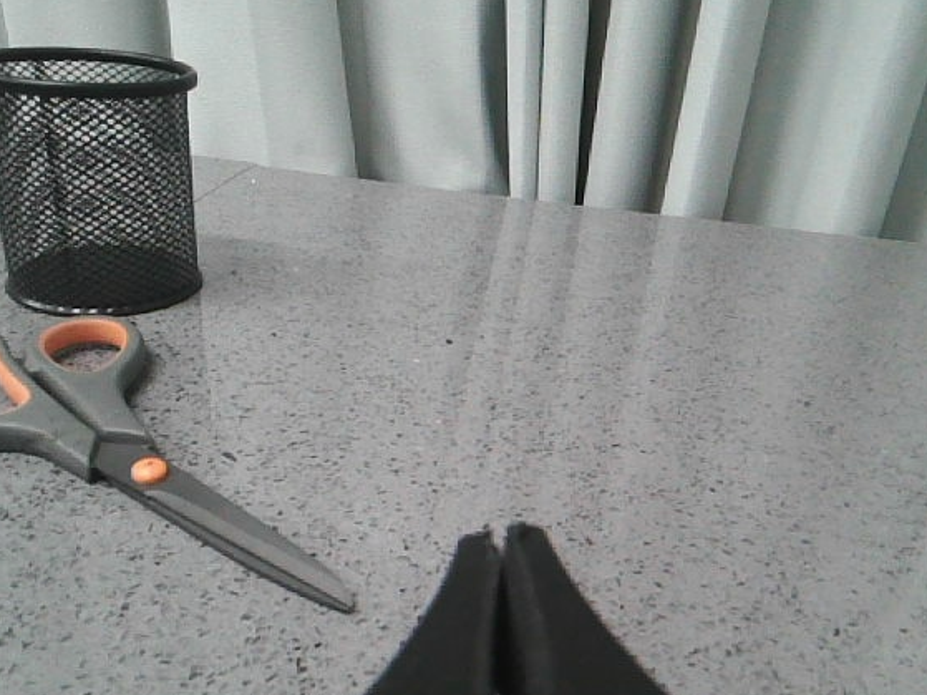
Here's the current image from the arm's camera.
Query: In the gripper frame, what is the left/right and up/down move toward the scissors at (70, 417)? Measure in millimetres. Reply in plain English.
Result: The alignment correction needed for the scissors at (70, 417) in the tool frame is 139 mm to the left and 36 mm down.
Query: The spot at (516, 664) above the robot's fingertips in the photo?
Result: No.
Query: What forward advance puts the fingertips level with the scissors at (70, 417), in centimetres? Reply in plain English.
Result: The gripper's remaining advance to be level with the scissors at (70, 417) is 14.6 cm.
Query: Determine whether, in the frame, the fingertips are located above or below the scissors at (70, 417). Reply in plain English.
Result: In the frame, the fingertips are below the scissors at (70, 417).
